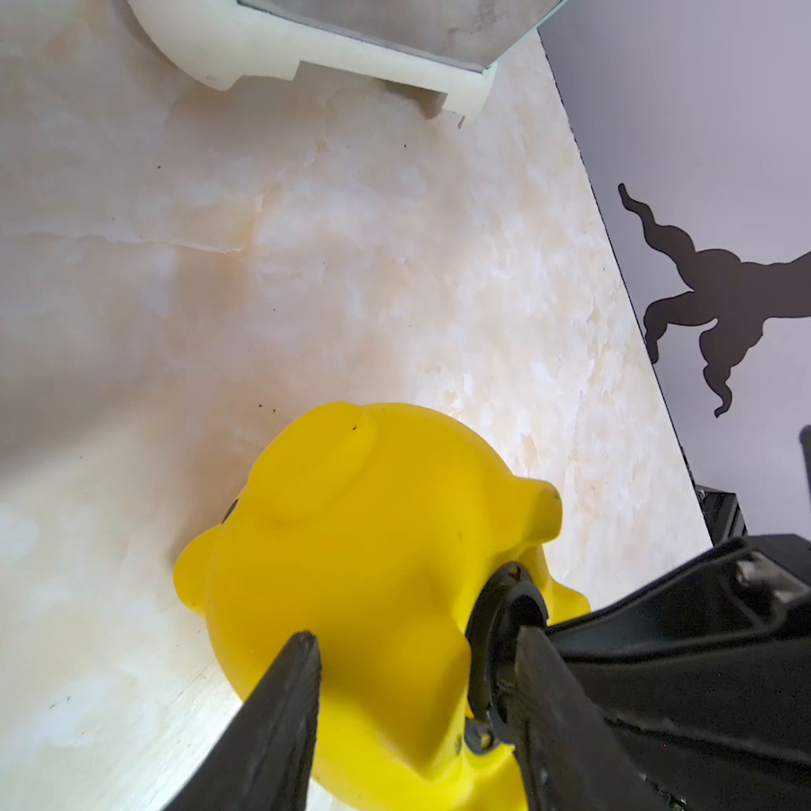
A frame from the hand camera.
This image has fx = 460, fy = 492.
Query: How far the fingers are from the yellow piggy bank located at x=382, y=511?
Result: 31 millimetres.
